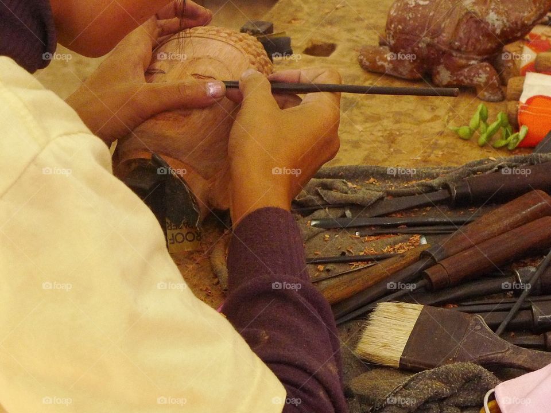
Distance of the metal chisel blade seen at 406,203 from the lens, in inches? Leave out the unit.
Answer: 27.3
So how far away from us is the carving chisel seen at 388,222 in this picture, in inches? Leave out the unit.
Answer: 26.6
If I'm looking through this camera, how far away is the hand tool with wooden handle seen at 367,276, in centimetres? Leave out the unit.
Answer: 61.6
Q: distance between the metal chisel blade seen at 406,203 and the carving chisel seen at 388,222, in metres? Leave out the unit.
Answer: 0.029
